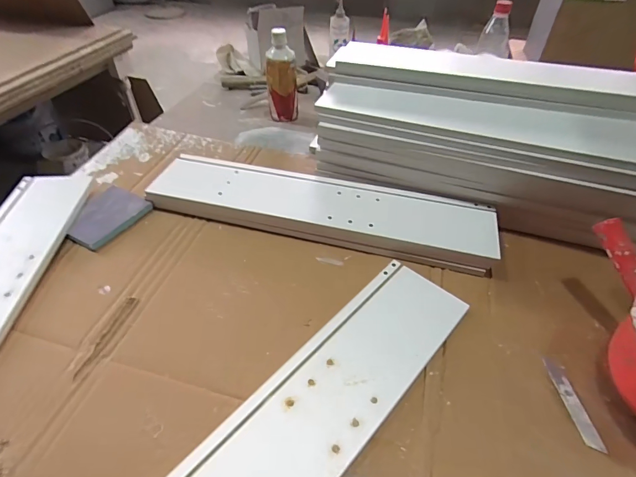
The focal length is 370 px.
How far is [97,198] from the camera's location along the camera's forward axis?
63.8cm

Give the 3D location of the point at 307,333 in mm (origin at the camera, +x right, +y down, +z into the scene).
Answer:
(-13, 122, 476)

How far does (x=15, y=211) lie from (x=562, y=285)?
2.775ft

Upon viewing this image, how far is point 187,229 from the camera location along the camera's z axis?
608mm

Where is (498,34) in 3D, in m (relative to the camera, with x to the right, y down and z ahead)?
(0.415, -0.470, 0.857)

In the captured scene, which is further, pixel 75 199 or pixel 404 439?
pixel 75 199

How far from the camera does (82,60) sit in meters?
1.302

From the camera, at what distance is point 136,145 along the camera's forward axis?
791 mm

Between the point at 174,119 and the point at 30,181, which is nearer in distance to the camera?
the point at 30,181

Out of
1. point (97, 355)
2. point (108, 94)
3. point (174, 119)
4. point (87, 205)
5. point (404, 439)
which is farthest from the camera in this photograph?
point (108, 94)

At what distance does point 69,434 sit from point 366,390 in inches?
12.41

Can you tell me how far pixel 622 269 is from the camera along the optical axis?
1.473 feet

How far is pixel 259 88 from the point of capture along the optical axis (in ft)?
3.313

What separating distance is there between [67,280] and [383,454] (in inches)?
18.69

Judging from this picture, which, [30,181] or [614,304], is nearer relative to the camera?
[614,304]

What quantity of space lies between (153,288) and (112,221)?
0.528 ft

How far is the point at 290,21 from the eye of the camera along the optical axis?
3.216 ft

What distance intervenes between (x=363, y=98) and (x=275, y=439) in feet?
1.894

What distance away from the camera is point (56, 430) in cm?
39.1

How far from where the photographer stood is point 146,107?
1.747m

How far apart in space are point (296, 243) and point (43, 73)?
114.0cm

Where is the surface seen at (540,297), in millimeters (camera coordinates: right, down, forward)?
(310, 82, 519)

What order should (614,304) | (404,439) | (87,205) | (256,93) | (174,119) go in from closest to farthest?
(404,439) → (614,304) → (87,205) → (174,119) → (256,93)
